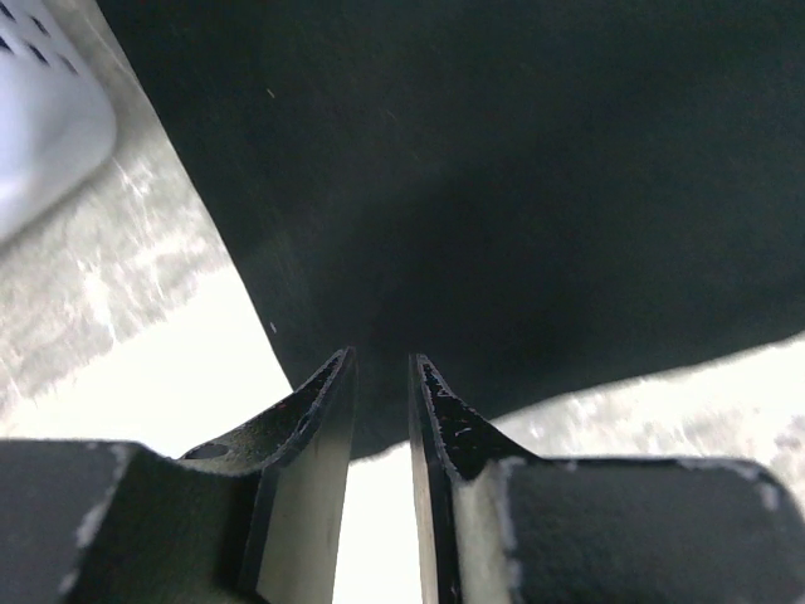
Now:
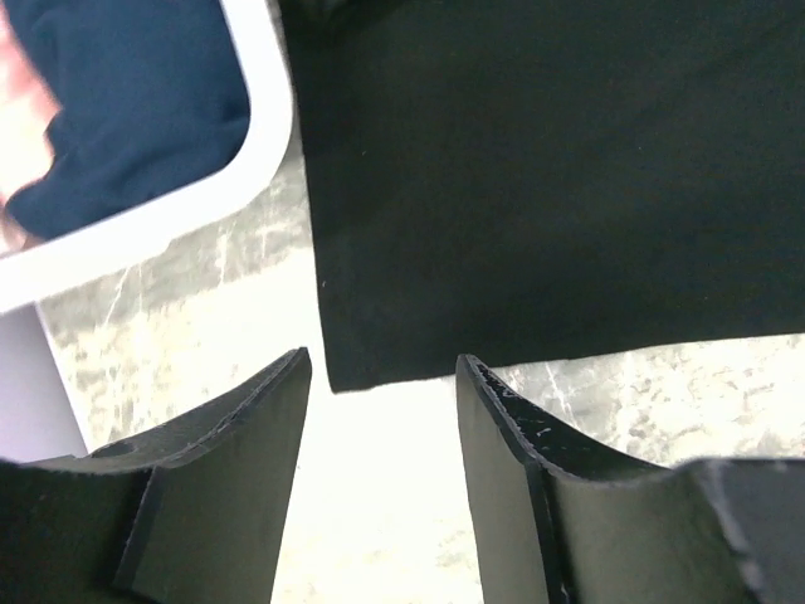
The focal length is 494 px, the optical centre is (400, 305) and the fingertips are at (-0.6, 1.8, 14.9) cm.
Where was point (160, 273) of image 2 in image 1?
[25, 346]
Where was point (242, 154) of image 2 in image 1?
out of view
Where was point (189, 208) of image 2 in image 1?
out of view
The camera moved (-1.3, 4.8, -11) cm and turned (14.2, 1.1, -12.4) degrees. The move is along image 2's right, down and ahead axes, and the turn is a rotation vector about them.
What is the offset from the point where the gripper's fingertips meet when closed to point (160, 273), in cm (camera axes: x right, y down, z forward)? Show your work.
Same point in image 1: (25, 346)
Lens distortion: small
With the camera's turn undone = (25, 346) rotated by (-14.2, -1.1, 12.4) degrees = (-16, 386)
Parallax in x = -16 - 160 = -176 px
Pixels from centre = -16 - 400 = -416 px
Depth = (focal length * move right - pixels from centre * move ahead) / parallax = (494 * (-1.3) - (-416) * (-11)) / (-176) = (-642.2 - 4576) / (-176) = -5218.2 / (-176) = 29.6 cm
Right of the camera ~ -14.6 cm
Down from the camera ~ -1.9 cm
Offset = (right, down, depth) - fingertips = (-14.6, -1.9, 29.6) - (-0.6, 1.8, 14.9) = (-14.0, -3.7, 14.7) cm
If I closed now, would that point be between the fingertips? no
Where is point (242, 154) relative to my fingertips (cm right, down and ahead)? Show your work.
Same point in image 1: out of view, so can't triangulate
Depth ~ 17.2 cm
Right of the camera = (x - centre x) * depth / focal length = (242 - 400) * 17.2 / 494 = -5.5 cm
Down from the camera = (y - centre y) * depth / focal length = (154 - 305) * 17.2 / 494 = -5.3 cm
Offset = (right, down, depth) - fingertips = (-5.5, -5.3, 17.2) - (-0.6, 1.8, 14.9) = (-4.9, -7.1, 2.3) cm
If I closed now, would that point be between the fingertips? no
